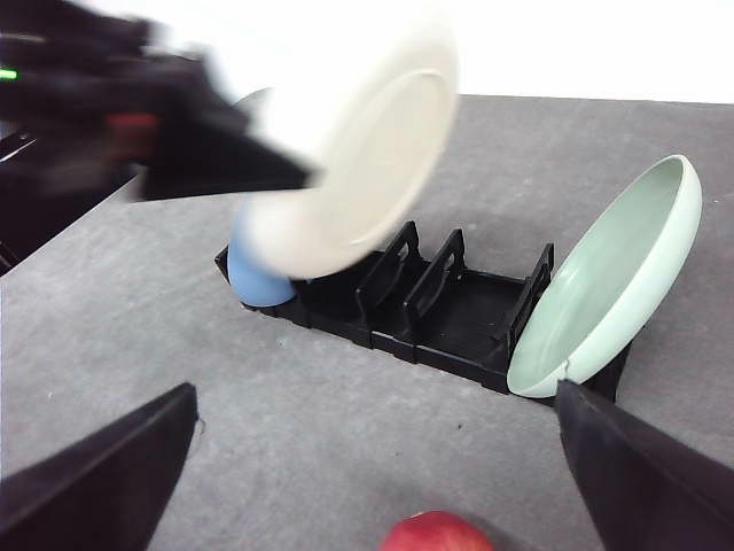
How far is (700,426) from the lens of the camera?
1.231ft

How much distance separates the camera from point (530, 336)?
17.00 inches

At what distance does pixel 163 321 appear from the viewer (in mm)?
625

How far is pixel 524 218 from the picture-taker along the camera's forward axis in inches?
23.02

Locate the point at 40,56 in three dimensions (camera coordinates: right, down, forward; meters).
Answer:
(-0.127, -0.082, 0.195)

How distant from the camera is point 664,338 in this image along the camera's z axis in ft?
1.423

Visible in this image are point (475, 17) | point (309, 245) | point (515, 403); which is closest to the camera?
point (309, 245)

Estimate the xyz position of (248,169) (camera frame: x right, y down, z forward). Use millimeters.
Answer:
(-63, -51, 254)

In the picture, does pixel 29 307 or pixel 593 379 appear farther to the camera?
pixel 29 307

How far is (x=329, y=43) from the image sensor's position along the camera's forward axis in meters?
0.262

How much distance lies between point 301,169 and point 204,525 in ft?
1.036

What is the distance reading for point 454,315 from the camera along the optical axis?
501 millimetres

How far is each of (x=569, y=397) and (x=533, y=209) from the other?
0.507m

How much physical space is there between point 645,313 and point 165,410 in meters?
0.268

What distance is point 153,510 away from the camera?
0.328ft

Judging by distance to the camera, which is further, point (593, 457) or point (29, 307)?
point (29, 307)

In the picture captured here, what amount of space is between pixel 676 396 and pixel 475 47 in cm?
57.2

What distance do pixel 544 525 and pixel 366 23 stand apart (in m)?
0.336

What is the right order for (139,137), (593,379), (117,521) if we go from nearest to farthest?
1. (117,521)
2. (139,137)
3. (593,379)

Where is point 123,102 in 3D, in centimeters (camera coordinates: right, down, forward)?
(-10.4, -7.0, 21.4)

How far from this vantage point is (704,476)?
7.9 cm

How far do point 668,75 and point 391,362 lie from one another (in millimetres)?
507

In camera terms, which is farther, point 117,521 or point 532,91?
point 532,91
